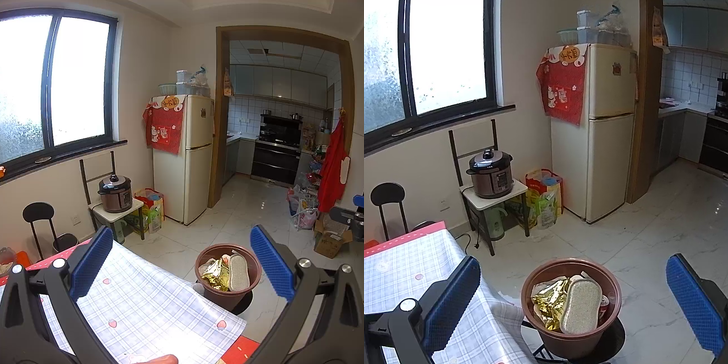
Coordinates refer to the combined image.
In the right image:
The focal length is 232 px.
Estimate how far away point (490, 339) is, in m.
0.37
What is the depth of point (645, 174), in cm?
216.2
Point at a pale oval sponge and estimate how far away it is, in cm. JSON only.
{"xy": [580, 307], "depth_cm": 52.7}
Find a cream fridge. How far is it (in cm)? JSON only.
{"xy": [603, 128], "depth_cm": 153.6}
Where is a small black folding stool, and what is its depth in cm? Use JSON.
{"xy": [586, 360], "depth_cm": 59.7}
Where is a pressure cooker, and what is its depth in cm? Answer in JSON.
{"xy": [491, 173], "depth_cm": 133.3}
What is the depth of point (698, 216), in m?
1.96
